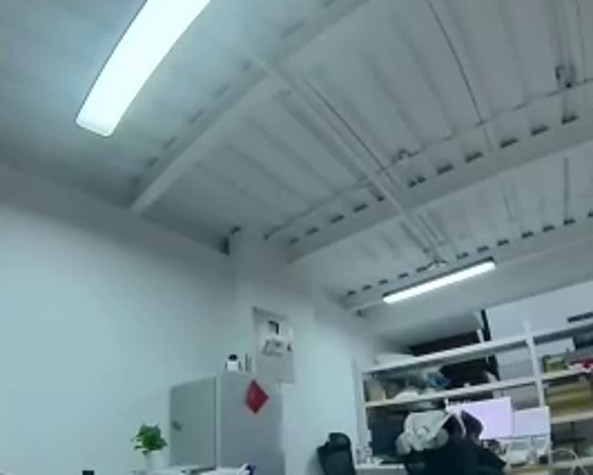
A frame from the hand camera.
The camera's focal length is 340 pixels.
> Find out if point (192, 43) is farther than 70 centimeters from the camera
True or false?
true
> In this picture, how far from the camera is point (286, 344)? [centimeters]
It's about 269 centimeters away.
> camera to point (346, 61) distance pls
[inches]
Roughly 72 inches.
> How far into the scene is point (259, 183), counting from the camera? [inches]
Its depth is about 101 inches.
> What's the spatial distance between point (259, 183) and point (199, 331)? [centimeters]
Estimated: 118 centimeters.
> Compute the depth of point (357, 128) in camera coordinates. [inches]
Roughly 87 inches.
